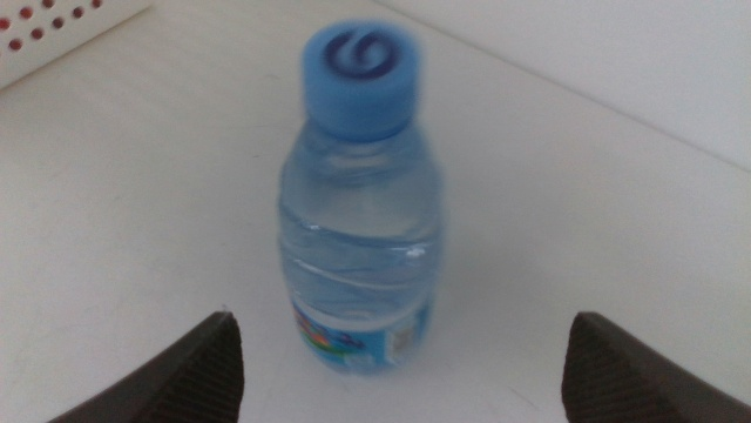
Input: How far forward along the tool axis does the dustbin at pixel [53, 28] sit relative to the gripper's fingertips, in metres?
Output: 0.293 m
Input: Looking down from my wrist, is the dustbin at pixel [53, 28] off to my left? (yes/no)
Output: yes
